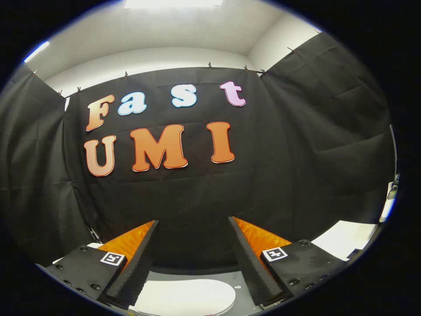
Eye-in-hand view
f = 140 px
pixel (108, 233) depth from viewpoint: 80.3cm
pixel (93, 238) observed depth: 69.5cm
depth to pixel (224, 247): 91.5cm
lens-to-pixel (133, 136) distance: 92.7cm
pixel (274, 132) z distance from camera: 114.6cm
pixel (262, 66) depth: 141.4cm
